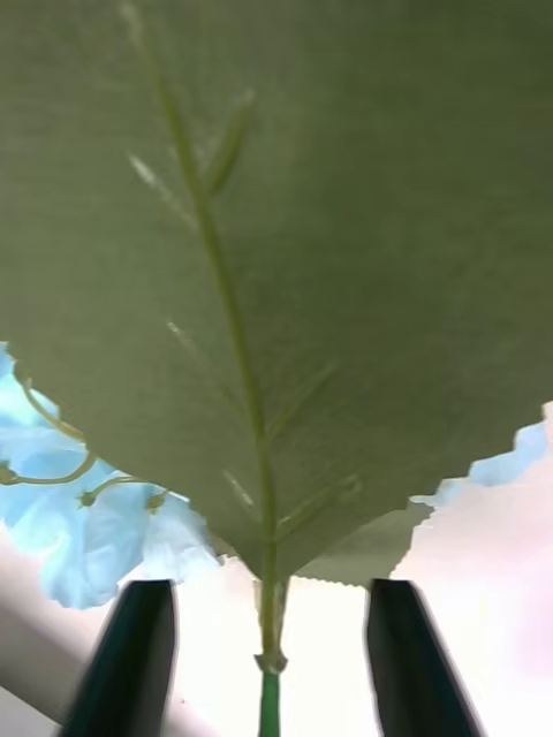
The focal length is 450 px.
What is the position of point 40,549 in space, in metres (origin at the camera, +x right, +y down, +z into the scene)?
(-0.086, 0.067, 0.164)

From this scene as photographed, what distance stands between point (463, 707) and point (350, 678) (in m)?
0.16

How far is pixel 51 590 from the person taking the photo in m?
0.17

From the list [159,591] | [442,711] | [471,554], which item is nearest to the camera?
[442,711]

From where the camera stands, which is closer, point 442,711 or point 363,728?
point 442,711

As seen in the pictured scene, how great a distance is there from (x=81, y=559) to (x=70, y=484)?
0.092ft

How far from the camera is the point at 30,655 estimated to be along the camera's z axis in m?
0.19

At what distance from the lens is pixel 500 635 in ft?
0.69

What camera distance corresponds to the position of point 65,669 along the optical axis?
7.64 inches

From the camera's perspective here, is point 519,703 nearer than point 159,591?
No

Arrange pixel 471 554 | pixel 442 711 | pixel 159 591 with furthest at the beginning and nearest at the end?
pixel 471 554 → pixel 159 591 → pixel 442 711

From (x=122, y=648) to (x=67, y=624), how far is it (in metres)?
0.13

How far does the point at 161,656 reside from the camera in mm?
91

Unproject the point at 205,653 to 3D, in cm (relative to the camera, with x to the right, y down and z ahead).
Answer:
(-3.0, 12.6, 19.8)

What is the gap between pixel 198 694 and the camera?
0.21 m

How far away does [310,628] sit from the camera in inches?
7.81

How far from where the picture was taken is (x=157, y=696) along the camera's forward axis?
86mm

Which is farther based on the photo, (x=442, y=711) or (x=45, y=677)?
(x=45, y=677)

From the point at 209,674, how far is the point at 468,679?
0.415 feet

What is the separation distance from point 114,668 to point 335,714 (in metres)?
0.19

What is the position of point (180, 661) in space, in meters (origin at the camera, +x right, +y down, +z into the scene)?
(-0.042, 0.130, 0.199)

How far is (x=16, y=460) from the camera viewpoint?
0.512 feet
